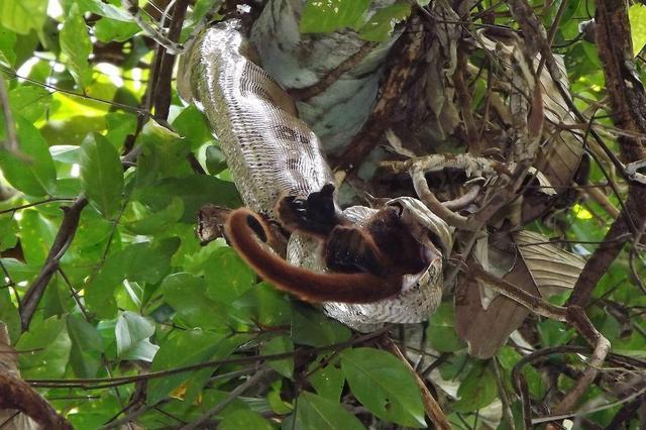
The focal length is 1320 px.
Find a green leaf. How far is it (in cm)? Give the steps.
Location: (190, 194)
Edge pixels: (135, 195), (237, 193)
Size in pixels = sqrt((237 - 135)^2 + (195 - 193)^2) = 102 px
Physical size ≈ 15.0 cm
Depth = focal length * physical size / size in pixels = 1320 * 15.0 / 102 = 194.1 cm
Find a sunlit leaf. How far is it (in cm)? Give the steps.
Location: (102, 174)
Edge pixels: (93, 133), (110, 218)
Size in pixels = sqrt((110 - 93)^2 + (218 - 133)^2) = 87 px
Physical size ≈ 12.1 cm
Depth = focal length * physical size / size in pixels = 1320 * 12.1 / 87 = 183.6 cm
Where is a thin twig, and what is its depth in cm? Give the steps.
Location: (198, 366)
Edge pixels: (31, 385), (389, 327)
Size in pixels = sqrt((389 - 31)^2 + (385 - 327)^2) = 363 px
Physical size ≈ 47.3 cm
Depth = focal length * physical size / size in pixels = 1320 * 47.3 / 363 = 172.0 cm
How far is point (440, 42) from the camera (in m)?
1.942
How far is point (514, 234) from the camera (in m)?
1.988
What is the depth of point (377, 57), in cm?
195.2
